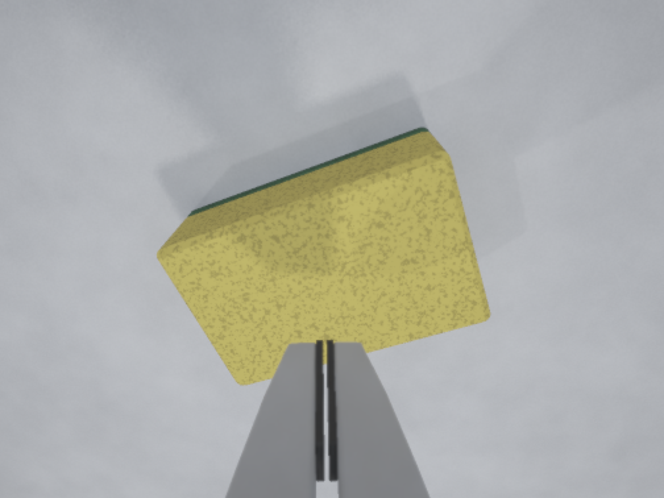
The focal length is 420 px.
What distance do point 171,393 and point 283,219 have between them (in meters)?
0.13

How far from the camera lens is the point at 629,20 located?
127mm

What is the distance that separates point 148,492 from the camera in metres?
0.24

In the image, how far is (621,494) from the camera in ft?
0.76

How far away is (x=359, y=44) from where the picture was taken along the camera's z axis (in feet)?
0.43

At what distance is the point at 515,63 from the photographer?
13.3 centimetres

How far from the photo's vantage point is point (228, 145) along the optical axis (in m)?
0.15

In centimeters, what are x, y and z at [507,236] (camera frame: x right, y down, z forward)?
(6.8, -0.5, 16.2)

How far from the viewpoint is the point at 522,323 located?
18.0 cm

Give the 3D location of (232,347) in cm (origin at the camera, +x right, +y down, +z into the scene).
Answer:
(-3.5, 3.4, 14.6)

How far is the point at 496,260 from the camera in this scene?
0.547ft

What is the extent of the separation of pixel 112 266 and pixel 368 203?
117 millimetres

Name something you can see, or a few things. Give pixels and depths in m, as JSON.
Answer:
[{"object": "sponge", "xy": [332, 257], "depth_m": 0.128}]

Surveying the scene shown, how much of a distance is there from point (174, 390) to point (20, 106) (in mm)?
137

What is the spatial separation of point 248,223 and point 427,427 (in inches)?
5.90
